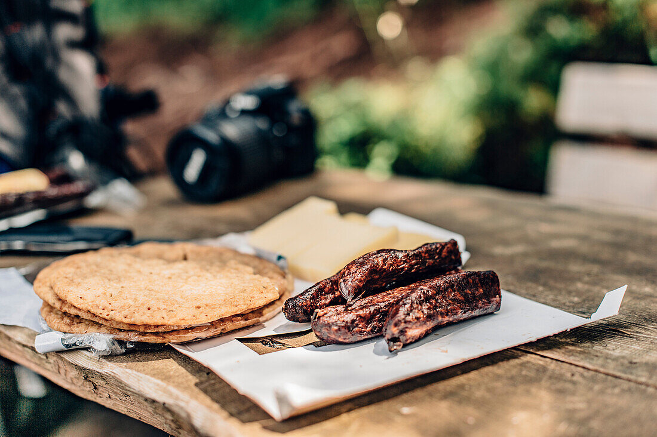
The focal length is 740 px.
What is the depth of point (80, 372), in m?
0.415
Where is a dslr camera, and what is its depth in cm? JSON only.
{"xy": [243, 144], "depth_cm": 70.1}
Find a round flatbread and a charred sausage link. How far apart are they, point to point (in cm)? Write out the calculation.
Round flatbread: at (161, 284), depth ≈ 44.1 cm
Charred sausage link: at (361, 315), depth ≈ 40.4 cm
Difference in the image plane ≈ 11.8 cm
Depth difference = 44.1 - 40.4 = 3.7 cm
Straight-line distance = √(difference in the image plane² + depth difference²) = √(11.8² + 3.7²) = 12.4 cm
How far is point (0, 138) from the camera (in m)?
0.702
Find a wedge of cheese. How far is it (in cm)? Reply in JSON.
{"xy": [327, 238], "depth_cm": 51.5}
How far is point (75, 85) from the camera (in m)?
0.745
